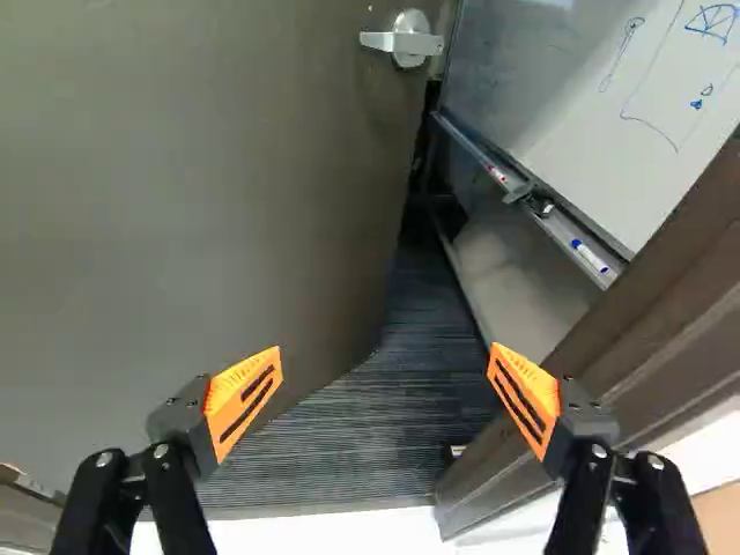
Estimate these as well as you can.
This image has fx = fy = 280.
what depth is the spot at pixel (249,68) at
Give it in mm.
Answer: 334mm
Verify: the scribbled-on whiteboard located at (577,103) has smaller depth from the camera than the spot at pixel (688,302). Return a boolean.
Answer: False
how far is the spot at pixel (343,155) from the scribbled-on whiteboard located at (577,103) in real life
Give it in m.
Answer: 0.691m
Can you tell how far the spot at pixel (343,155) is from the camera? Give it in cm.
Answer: 49.1cm
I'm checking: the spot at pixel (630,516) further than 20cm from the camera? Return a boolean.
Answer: False
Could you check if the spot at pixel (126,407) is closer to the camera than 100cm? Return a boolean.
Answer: True
